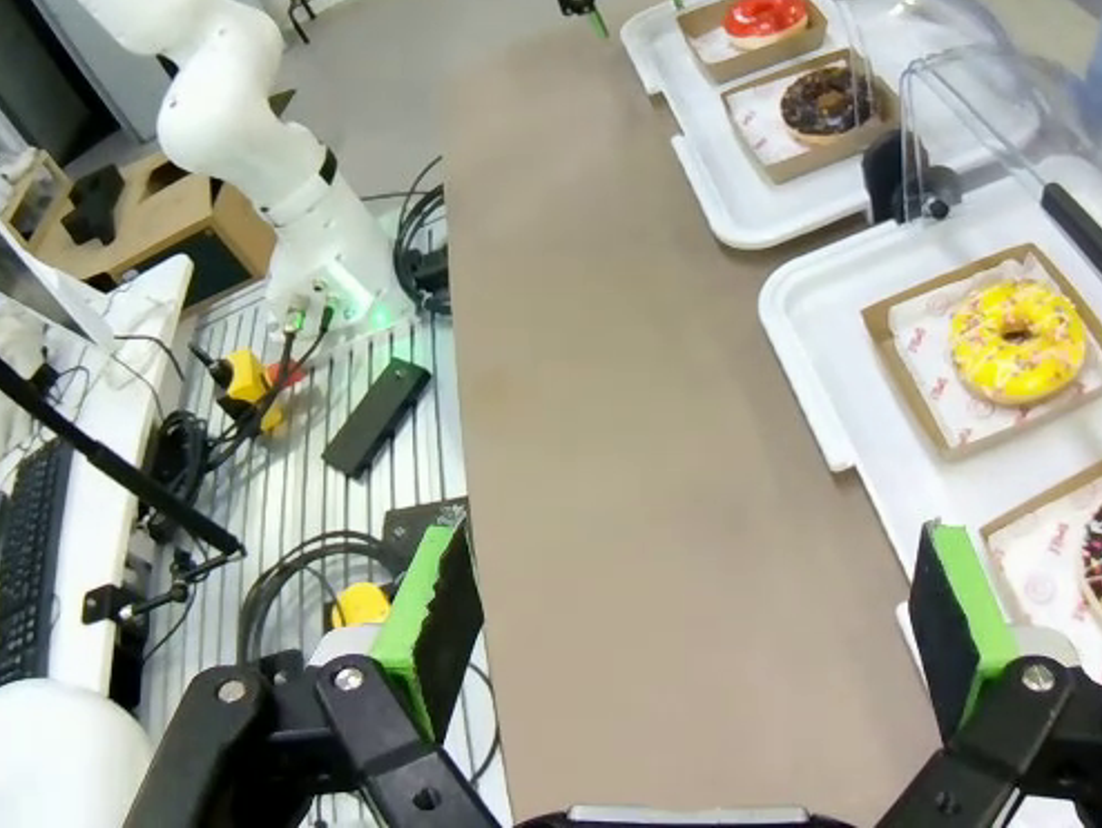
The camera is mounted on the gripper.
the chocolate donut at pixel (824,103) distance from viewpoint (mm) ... 730
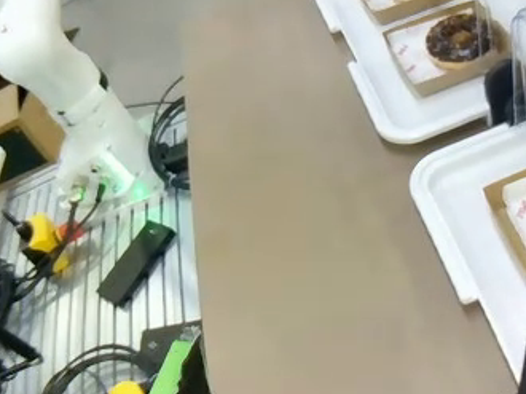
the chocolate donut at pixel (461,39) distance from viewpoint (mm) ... 727
